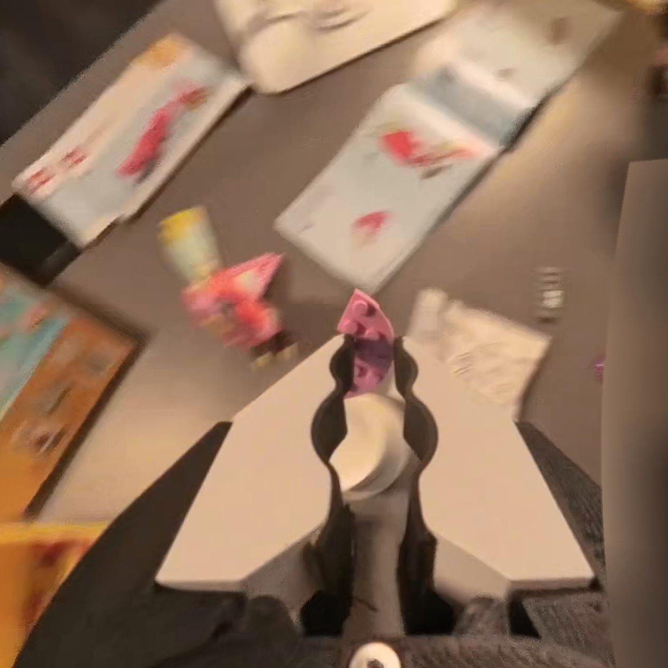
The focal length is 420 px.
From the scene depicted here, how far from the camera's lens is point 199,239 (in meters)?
0.308

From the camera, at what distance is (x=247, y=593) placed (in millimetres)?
60

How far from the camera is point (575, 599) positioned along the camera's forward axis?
0.054m

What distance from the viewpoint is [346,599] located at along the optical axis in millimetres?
336

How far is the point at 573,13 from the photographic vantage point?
45.2 centimetres

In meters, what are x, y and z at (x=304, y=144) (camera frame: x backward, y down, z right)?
(-0.474, -0.192, -0.027)

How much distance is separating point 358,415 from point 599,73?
1.398ft

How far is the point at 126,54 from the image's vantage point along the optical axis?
55.3 centimetres

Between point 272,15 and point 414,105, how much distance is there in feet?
0.660

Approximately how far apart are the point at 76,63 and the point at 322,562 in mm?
1980

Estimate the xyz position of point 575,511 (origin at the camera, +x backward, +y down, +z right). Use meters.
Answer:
(-0.067, 0.031, 0.043)

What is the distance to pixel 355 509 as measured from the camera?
357mm

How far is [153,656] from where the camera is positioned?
0.053 m

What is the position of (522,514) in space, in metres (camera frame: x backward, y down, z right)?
(-0.067, 0.032, 0.033)

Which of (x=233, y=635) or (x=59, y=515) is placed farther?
(x=59, y=515)

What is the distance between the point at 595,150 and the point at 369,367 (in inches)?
15.58

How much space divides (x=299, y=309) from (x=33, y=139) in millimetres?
374

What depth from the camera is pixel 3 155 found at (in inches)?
21.47

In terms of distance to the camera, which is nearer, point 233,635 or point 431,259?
point 233,635

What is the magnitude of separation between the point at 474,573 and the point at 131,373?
43.7 centimetres
